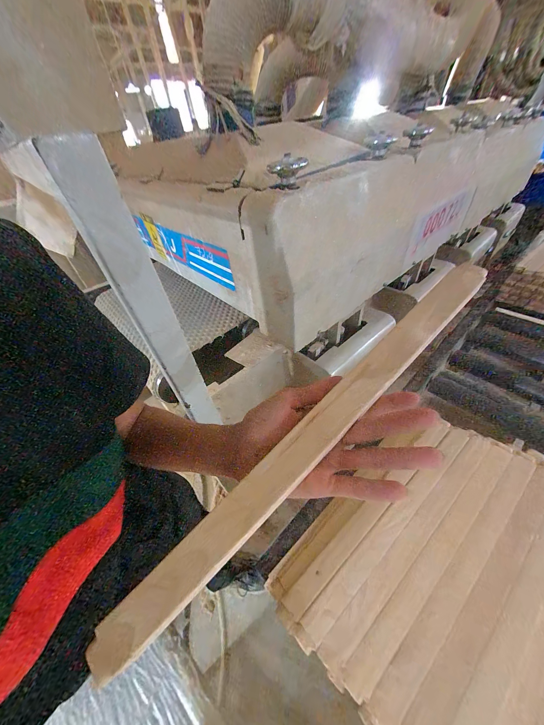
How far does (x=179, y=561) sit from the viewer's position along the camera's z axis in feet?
0.55

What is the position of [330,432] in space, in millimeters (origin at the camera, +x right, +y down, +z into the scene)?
(45, 53, 186)

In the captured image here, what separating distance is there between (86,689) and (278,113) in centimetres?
169.4

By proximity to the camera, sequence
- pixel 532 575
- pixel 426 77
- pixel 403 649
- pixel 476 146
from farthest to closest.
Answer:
pixel 426 77, pixel 476 146, pixel 532 575, pixel 403 649

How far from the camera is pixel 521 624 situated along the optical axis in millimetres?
306

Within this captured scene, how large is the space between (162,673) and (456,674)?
1.269ft

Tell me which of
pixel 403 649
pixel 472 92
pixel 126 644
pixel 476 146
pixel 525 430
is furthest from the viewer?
pixel 472 92

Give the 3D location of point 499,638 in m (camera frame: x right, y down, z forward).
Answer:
(0.280, 0.340, 0.300)

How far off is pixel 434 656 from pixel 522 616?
129 millimetres

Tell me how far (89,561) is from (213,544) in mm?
143

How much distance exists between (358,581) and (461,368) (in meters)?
0.72

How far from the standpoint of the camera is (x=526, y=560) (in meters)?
0.34

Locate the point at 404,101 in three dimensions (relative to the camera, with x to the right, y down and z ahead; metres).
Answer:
(0.592, -1.167, 1.088)

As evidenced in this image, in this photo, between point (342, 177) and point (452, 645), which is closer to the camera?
point (452, 645)

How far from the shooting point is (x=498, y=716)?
26.2 cm

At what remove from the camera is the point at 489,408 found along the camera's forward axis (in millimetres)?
694

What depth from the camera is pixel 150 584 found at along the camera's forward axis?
0.532ft

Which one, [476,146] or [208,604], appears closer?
[476,146]

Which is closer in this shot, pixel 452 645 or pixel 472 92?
pixel 452 645

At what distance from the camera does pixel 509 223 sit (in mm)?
1311

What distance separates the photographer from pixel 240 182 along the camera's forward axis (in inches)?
17.67

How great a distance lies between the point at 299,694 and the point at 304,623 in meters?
0.89

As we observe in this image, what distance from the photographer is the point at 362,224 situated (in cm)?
46.9
